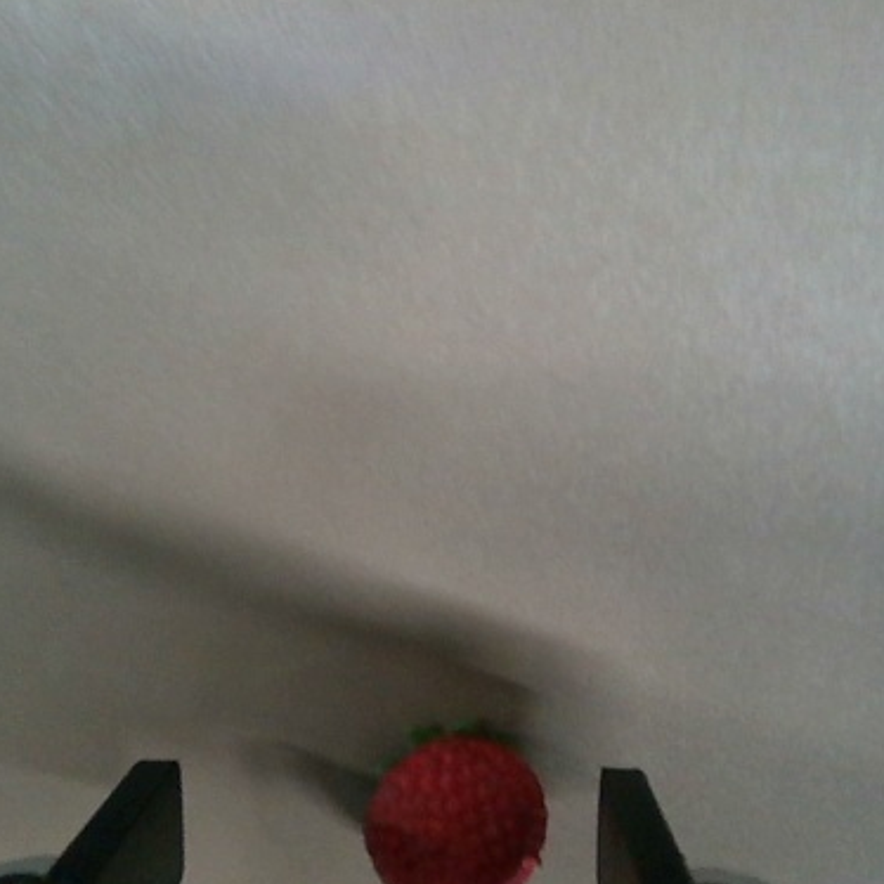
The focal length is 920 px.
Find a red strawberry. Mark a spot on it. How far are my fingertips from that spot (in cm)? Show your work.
Where the fingertips would meet: at (389, 836), depth ≈ 16.4 cm
Red strawberry: at (457, 811), depth ≈ 14.9 cm
Ahead = object depth − fingertip depth = 14.9 − 16.4 = -1.5 cm
Right of the fingertips ≈ 1.2 cm
Down from the fingertips ≈ -1.0 cm
Total distance = √(ahead² + right² + down²) = √((-1.5)² + 1.2² + (-1.0)²) = 2.2 cm
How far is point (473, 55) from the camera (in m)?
0.135
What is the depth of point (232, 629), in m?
0.160
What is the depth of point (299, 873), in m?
0.174
